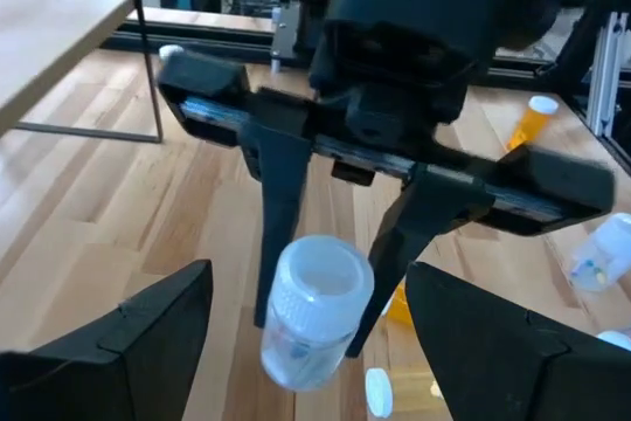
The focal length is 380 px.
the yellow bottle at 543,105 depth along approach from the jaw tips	12.3in.
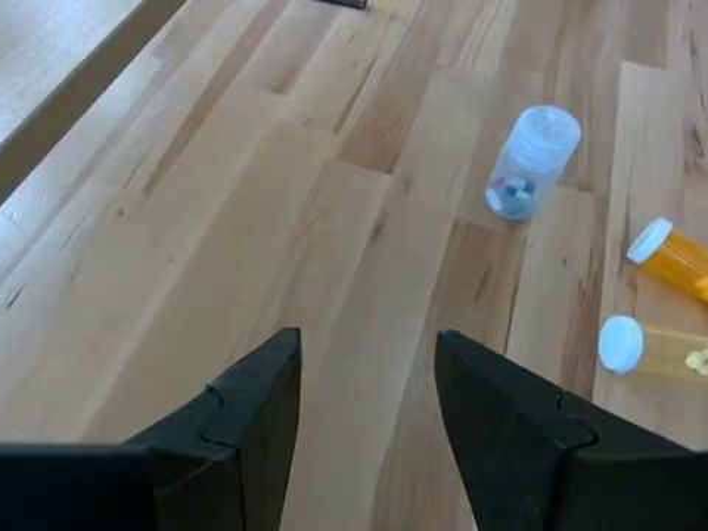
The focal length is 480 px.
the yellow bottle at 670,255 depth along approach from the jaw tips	5.7in.
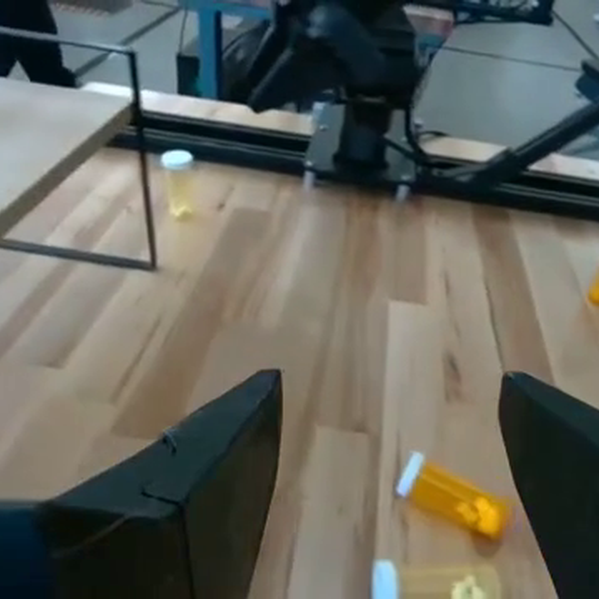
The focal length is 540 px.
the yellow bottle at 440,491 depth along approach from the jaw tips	6.3in.
